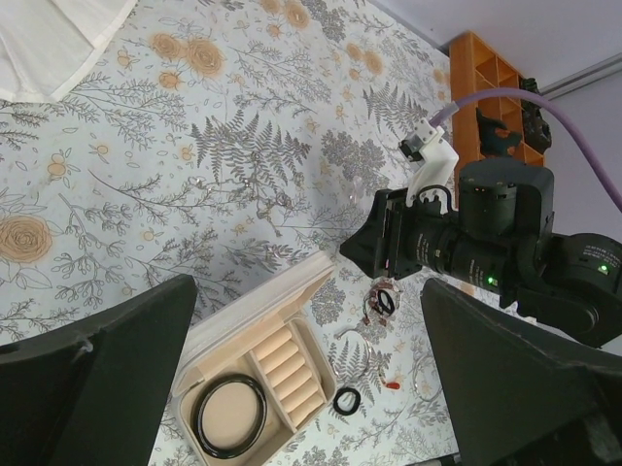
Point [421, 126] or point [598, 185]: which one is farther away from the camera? Point [598, 185]
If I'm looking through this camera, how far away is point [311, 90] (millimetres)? 511 mm
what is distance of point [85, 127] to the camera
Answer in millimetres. 342 mm
